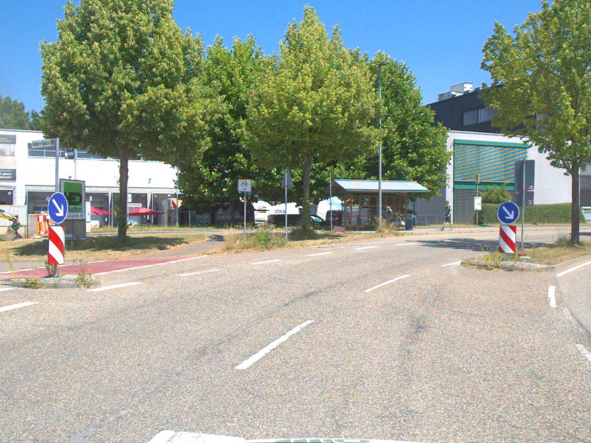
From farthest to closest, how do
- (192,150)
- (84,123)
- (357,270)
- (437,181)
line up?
(437,181), (192,150), (84,123), (357,270)

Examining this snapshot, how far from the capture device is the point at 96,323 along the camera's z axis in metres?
8.11

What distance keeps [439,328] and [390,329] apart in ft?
2.54

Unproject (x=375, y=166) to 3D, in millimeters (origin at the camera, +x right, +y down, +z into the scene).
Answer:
(5079, -3357, 38025)

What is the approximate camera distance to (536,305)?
10.5 meters

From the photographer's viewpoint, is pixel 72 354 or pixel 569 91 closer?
pixel 72 354

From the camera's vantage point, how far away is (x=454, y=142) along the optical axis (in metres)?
46.4

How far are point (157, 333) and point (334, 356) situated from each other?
2.36 metres

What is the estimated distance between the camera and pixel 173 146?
21.2 metres

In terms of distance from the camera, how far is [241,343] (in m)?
7.05

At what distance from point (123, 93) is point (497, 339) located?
640 inches

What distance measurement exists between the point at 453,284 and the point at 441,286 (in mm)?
436

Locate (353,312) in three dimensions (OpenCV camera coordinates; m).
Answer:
(0.91, 1.36, 9.39)

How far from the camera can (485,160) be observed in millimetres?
47526

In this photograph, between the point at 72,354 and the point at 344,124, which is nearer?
the point at 72,354

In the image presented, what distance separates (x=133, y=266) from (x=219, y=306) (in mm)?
7618

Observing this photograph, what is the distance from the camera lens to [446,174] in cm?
4629

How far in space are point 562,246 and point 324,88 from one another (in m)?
10.6

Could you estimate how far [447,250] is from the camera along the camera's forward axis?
71.5 ft

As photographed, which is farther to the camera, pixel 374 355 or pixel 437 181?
pixel 437 181

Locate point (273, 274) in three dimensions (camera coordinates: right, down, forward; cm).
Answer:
(-52, 121, 1424)

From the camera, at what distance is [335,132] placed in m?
24.0

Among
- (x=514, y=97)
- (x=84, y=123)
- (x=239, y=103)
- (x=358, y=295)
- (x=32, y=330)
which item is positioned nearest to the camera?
(x=32, y=330)
